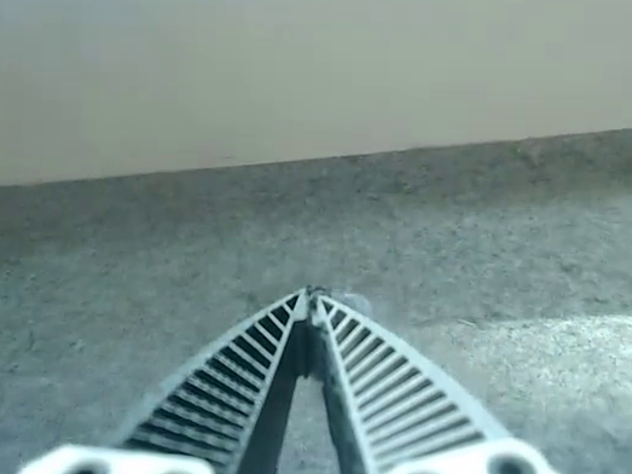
For the spot at column 358, row 179 versus the spot at column 1, row 169, closer to the camera is the spot at column 358, row 179.
For the spot at column 465, row 371 versus the spot at column 367, row 40, closer to the camera is the spot at column 465, row 371.
The pale wall at pixel column 332, row 36 lies at a distance from the spot at column 185, row 195 of about 19 cm.
As far as I can tell, the pale wall at pixel column 332, row 36 is 44 cm from the camera.
Measured from the camera, the spot at column 13, row 241 is 46 cm away.
